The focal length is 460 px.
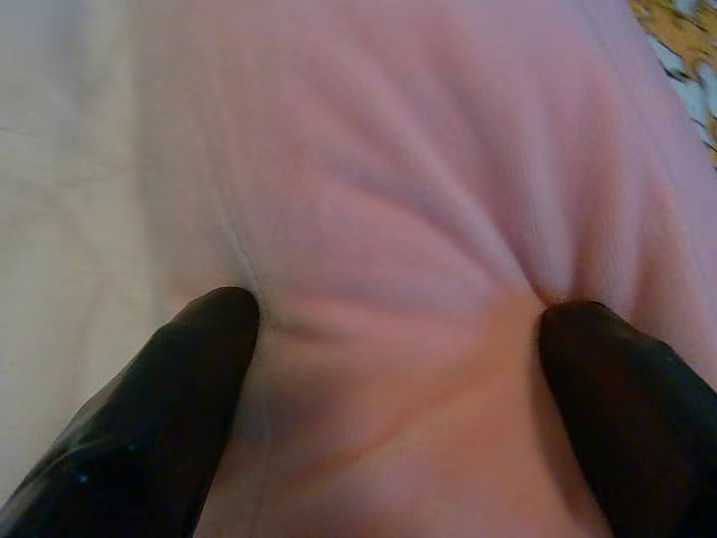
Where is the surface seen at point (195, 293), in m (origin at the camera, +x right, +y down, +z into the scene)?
(-0.036, 0.005, 0.098)

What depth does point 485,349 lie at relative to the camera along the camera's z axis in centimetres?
9.3

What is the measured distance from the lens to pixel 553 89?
0.304 ft

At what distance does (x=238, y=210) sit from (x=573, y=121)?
7.2 centimetres

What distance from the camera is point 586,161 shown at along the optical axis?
0.096 m

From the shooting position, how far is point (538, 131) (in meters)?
0.097

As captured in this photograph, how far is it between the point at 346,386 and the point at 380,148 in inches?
1.81

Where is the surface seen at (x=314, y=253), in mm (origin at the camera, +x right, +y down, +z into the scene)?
(-9, -3, 91)

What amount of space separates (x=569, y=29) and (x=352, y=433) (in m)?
0.087

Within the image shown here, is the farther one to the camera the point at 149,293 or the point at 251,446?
the point at 149,293

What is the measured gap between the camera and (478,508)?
79 mm

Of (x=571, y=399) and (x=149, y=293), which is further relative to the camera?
(x=149, y=293)

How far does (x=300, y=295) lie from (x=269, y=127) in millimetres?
35

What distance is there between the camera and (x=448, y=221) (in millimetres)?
95

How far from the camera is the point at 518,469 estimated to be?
0.083m

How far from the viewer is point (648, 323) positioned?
94 millimetres

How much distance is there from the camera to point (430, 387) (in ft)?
0.284

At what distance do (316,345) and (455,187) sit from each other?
4.3 cm

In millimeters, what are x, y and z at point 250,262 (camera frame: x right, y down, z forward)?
(-23, -2, 93)

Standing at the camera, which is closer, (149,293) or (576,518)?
(576,518)

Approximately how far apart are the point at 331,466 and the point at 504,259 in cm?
5.4
